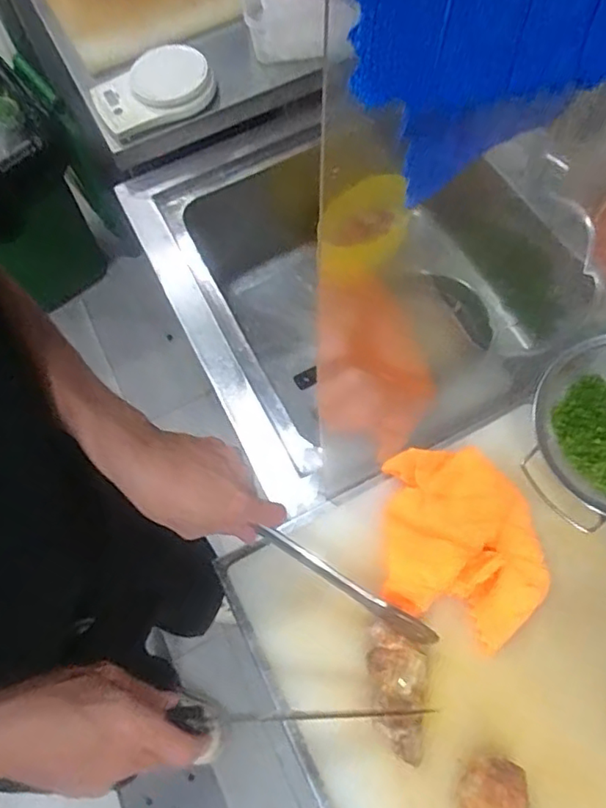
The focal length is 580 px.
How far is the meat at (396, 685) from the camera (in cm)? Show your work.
Edges: (375, 622), (418, 765)
Actual span ≈ 13.8 cm
Span in the image = √((418 − 375)² + (765 − 622)²) = 149 px
Distance from the camera = focal length × actual span / span in the image = 580 × 13.8 / 149 = 53.7 cm
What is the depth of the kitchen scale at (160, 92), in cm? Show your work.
Edges: (100, 118), (208, 64)
Actual span ≈ 19.5 cm
Span in the image = √((208 − 100)² + (118 − 64)²) = 121 px
Distance from the camera = focal length × actual span / span in the image = 580 × 19.5 / 121 = 93.5 cm
